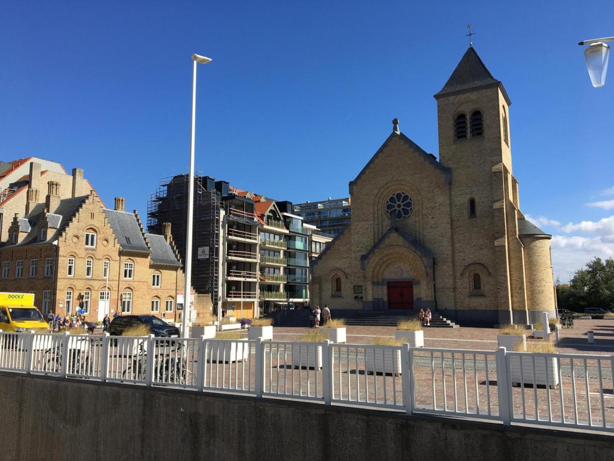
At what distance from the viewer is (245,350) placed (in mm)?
10859

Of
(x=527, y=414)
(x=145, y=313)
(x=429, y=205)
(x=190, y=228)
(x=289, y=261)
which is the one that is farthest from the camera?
(x=289, y=261)

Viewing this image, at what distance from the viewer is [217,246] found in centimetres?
5431

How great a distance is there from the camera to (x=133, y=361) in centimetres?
1001

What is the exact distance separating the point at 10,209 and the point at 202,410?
47452 mm

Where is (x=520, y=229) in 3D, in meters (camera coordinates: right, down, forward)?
(15.70, -0.07, 34.62)

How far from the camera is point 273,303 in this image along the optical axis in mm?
64500

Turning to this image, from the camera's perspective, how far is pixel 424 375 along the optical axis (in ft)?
29.9

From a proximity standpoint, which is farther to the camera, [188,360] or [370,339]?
[370,339]

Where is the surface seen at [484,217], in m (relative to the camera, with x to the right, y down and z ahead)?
(13.14, -0.98, 34.81)

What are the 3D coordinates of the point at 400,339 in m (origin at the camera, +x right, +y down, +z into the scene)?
(2.88, 3.35, 14.49)

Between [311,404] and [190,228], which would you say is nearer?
[311,404]

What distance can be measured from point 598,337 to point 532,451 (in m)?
22.8

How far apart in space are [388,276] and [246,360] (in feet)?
85.8

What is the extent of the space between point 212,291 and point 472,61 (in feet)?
114

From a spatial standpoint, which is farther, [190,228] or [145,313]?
[145,313]

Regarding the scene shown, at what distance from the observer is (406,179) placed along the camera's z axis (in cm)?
3816

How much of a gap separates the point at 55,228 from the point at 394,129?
30711 mm

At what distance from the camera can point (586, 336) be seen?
25156 mm

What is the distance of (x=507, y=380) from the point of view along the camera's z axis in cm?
636

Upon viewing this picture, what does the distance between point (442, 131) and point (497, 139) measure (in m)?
4.35

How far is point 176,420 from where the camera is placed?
895 cm

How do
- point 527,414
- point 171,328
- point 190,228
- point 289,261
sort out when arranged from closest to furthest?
point 527,414 < point 190,228 < point 171,328 < point 289,261
